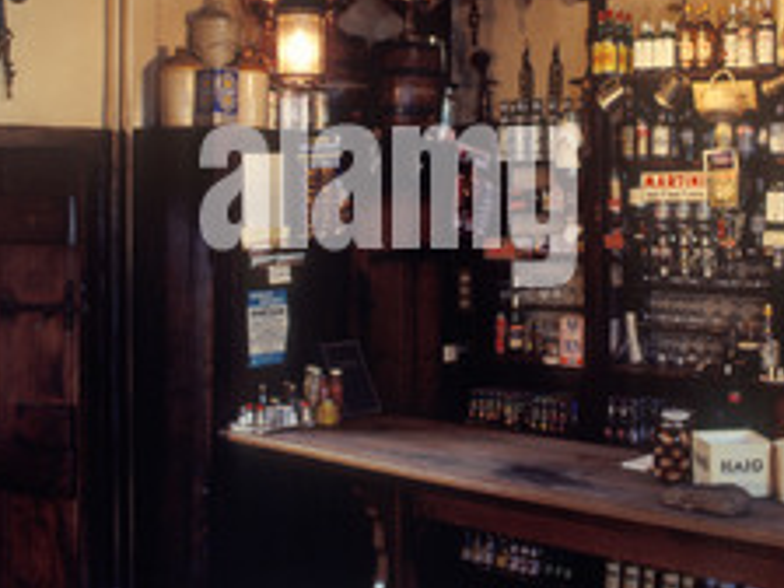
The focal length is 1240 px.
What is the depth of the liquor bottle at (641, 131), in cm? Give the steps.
Edge pixels: (641, 106), (641, 162)
Real size ≈ 29.7 cm
Size in the image = 162 − 106 = 56 px
Distance from the camera = focal length × real size ÷ size in the image = 1240 × 29.7 ÷ 56 = 657.6 cm
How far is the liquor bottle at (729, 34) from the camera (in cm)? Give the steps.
Edge pixels: (730, 5), (730, 70)
Real size ≈ 32.5 cm
Size in the image = 70 − 5 = 65 px
Distance from the camera = focal length × real size ÷ size in the image = 1240 × 32.5 ÷ 65 = 620.0 cm
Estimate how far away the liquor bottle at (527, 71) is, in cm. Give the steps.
Edge pixels: (527, 45), (527, 104)
Real size ≈ 34.1 cm
Size in the image = 104 − 45 = 59 px
Distance from the camera = focal length × real size ÷ size in the image = 1240 × 34.1 ÷ 59 = 716.7 cm
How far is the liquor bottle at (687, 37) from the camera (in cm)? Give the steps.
Edge pixels: (687, 10), (687, 73)
Real size ≈ 32.1 cm
Size in the image = 73 − 10 = 63 px
Distance from the camera = focal length × real size ÷ size in the image = 1240 × 32.1 ÷ 63 = 631.8 cm
